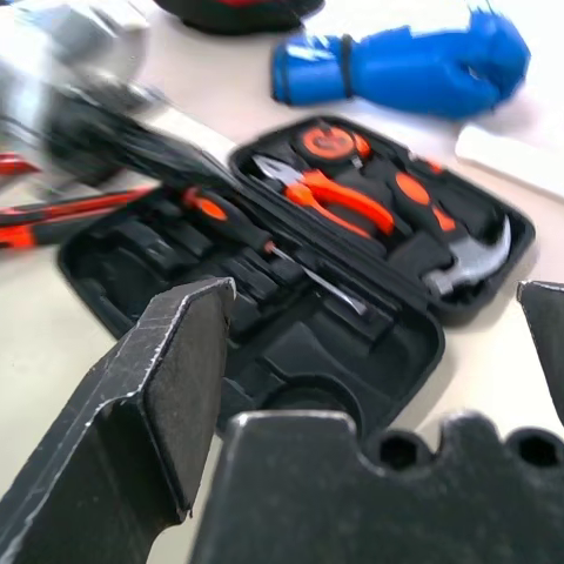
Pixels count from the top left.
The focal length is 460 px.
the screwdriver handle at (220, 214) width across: 0.022 m
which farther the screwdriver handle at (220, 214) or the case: the screwdriver handle
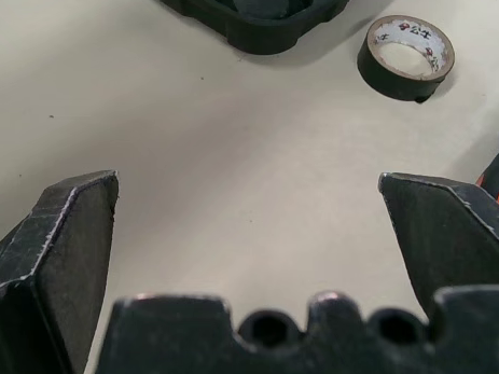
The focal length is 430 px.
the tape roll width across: 0.048 m
